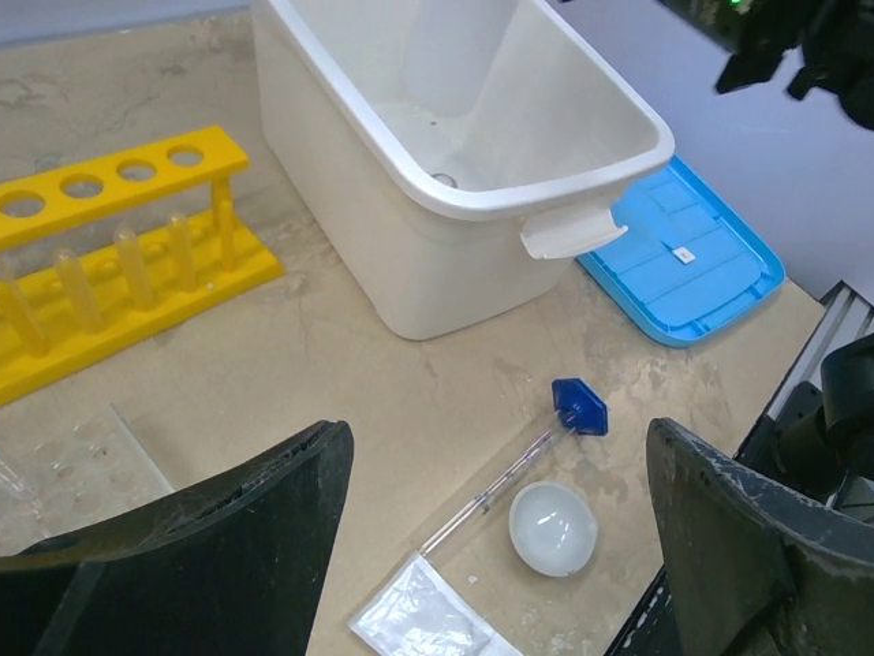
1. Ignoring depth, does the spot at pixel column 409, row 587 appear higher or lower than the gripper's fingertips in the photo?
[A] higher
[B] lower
B
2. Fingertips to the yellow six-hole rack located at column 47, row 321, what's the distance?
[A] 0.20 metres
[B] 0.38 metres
B
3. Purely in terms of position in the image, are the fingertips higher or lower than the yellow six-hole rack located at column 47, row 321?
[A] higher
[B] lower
B
